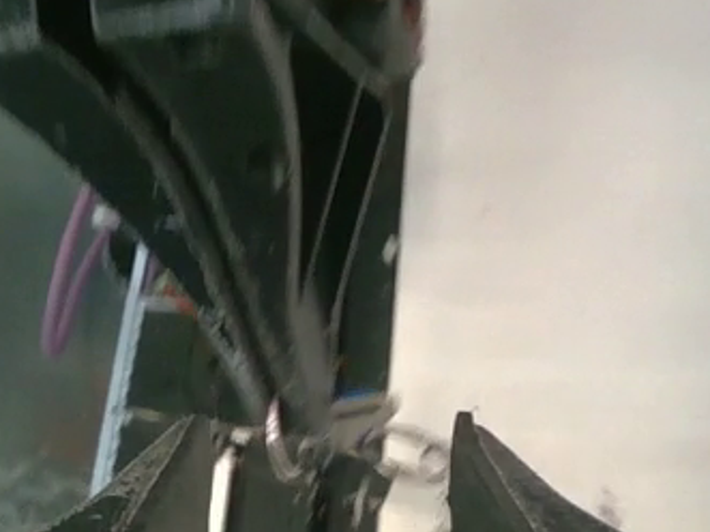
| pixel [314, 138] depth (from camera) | 7.5 inches |
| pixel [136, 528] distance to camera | 3.7 inches |
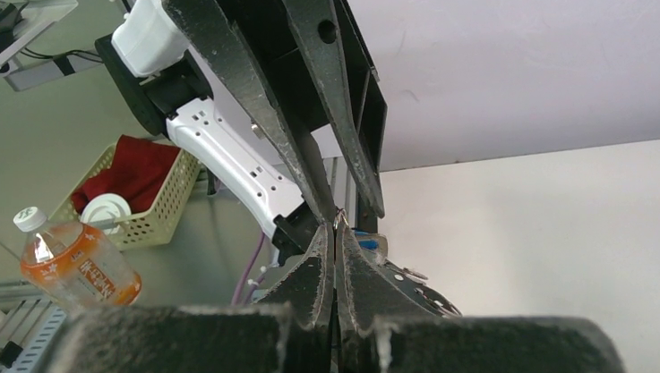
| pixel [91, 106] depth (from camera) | 40.6 inches |
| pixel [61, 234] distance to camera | 20.2 inches |
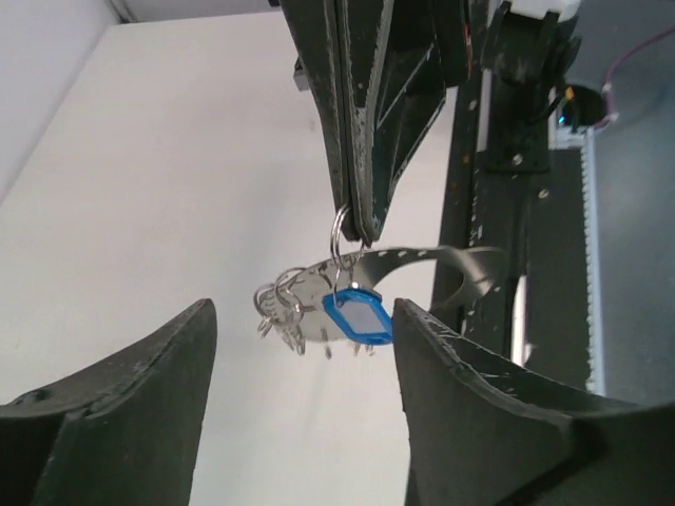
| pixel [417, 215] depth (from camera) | 22.1 inches |
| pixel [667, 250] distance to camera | 18.9 inches |
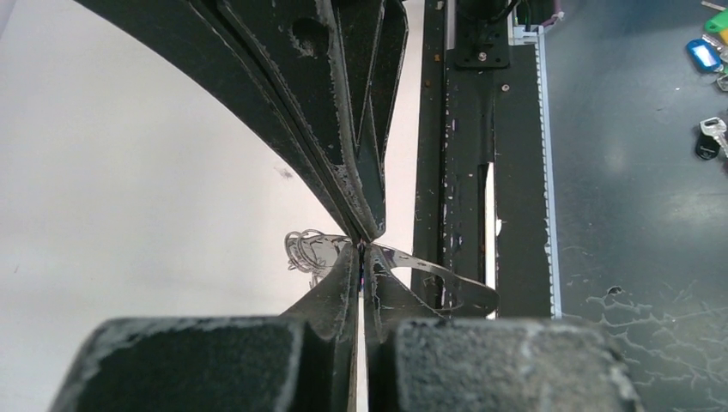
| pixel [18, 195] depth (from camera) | 20.7 inches |
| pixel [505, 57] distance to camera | 19.2 inches |
